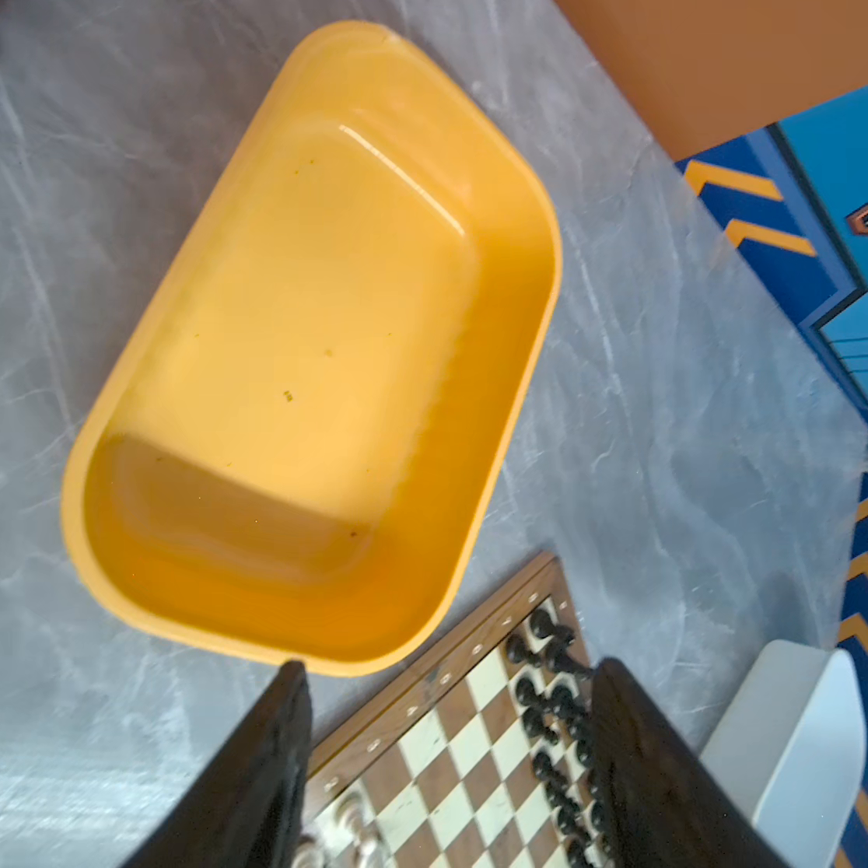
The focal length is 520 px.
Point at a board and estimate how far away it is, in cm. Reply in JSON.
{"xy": [428, 759], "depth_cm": 29.8}
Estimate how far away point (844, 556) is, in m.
0.698
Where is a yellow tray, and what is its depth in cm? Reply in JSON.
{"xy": [294, 438], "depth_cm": 26.6}
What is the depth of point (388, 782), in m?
0.283
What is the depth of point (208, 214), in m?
0.185
